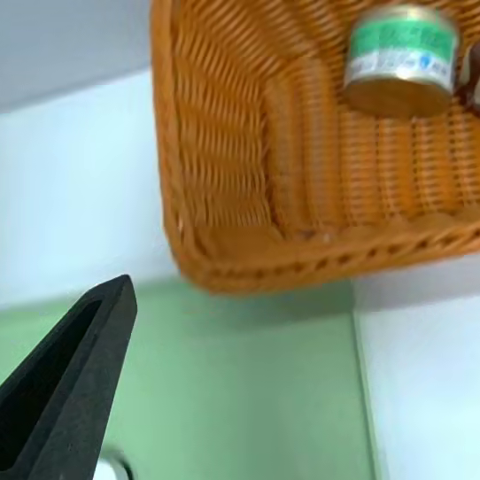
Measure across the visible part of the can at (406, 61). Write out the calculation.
Actual size ≈ 5.7 cm
Edge pixels: (348, 55), (453, 66)
Size in the image = √((453 - 348)² + (66 - 55)²) = 106 px
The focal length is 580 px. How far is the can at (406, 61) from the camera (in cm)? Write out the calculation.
Distance from the camera = focal length · actual size / size in the image = 580 · 5.7 / 106 = 31.2 cm
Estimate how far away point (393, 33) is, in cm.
29.8
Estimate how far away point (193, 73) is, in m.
0.33
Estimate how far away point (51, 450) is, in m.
0.08
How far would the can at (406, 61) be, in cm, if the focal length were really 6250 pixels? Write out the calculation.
Distance from the camera = focal length · actual size / size in the image = 6250 · 5.7 / 106 = 336.1 cm
